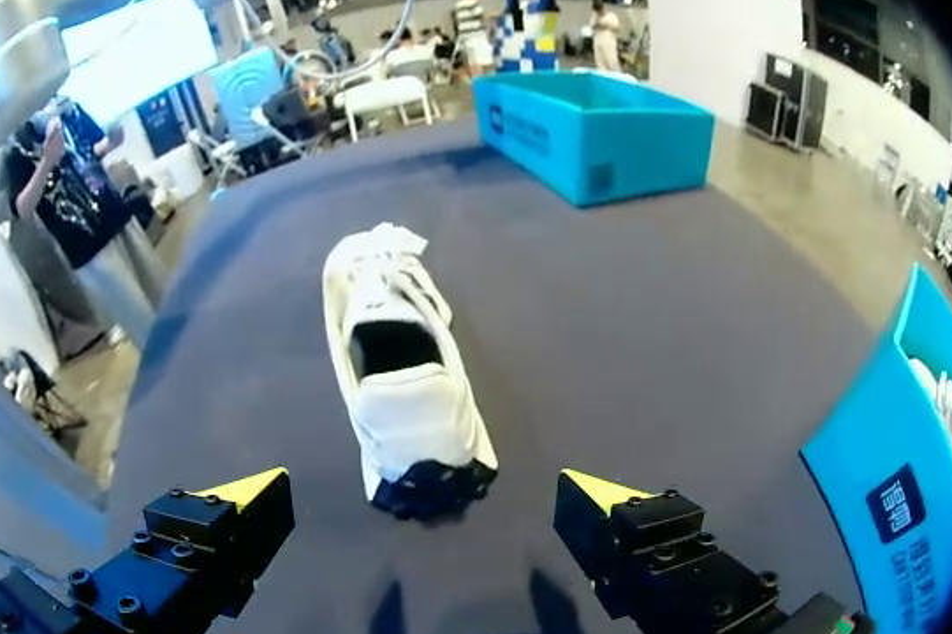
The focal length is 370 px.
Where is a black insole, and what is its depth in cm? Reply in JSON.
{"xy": [391, 339], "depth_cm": 23.2}
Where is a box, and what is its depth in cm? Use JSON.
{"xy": [602, 138], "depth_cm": 38.2}
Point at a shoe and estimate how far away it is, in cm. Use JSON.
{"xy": [395, 291], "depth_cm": 24.3}
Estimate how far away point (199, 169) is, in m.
3.400
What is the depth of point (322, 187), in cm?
65.3
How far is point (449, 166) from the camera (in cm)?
61.3
